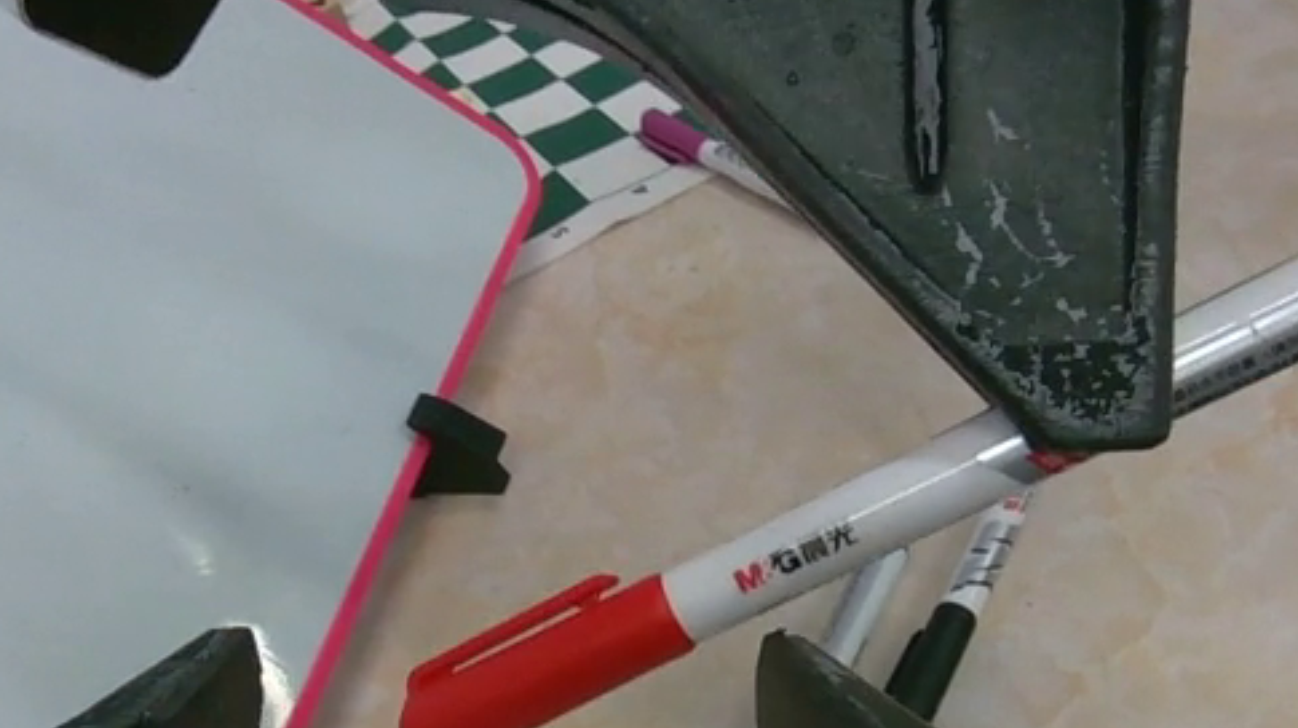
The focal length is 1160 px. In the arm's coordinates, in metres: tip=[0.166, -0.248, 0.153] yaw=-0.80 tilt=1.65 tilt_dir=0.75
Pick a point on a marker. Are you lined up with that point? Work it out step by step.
Marker: pixel (592, 638)
Spot straight below the gripper: (498, 666)
Offset right in the picture ~ 0.013 m
Offset up in the picture ~ -0.002 m
Picture right, in the arm's axes = (cos(yaw), sin(yaw)) = (cos(-0.80), sin(-0.80)) = (0.697, -0.717)
Picture up, in the arm's axes = (-sin(yaw), cos(yaw)) = (0.717, 0.697)
Move = offset right * picture right + offset up * picture up = 0.013 * (0.697, -0.717) + (-0.002) * (0.717, 0.697) = (0.008, -0.011) m
Goal = tip + move = (0.166, -0.248) + (0.008, -0.011) = (0.174, -0.259) m
Length of the move = sqrt(0.008**2 + (-0.011)**2) = 0.014 m
Lined up (within 0.02 m)? 0.014 < 0.02, so yes
